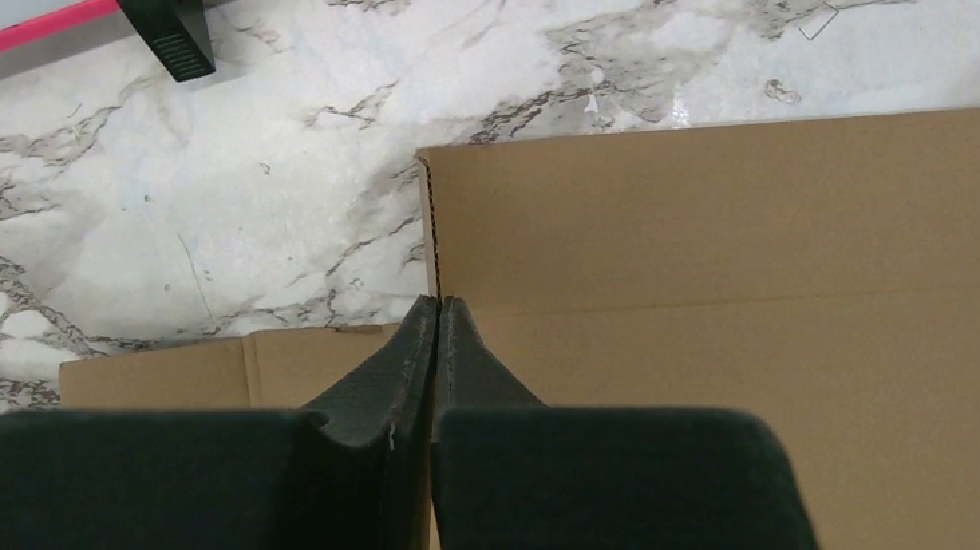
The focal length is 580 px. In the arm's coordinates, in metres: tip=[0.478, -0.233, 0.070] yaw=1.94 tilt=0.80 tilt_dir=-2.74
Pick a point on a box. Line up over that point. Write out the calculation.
Box: pixel (774, 269)
Spot straight below the gripper: (451, 280)
Error right in the image ≈ 0.109 m
Error up in the image ≈ 0.004 m
Image right, in the arm's axes = (cos(yaw), sin(yaw)) = (cos(1.94), sin(1.94)) = (-0.361, 0.933)
Image up, in the arm's axes = (-sin(yaw), cos(yaw)) = (-0.933, -0.361)
Move = error right * image right + error up * image up = 0.109 * (-0.361, 0.933) + 0.004 * (-0.933, -0.361) = (-0.043, 0.100) m
Goal = tip + move = (0.478, -0.233) + (-0.043, 0.100) = (0.435, -0.133) m
Distance to move = sqrt((-0.043)^2 + 0.100^2) = 0.109 m
Lined up to begin with (within 0.02 m)? 0.109 >= 0.02, so no
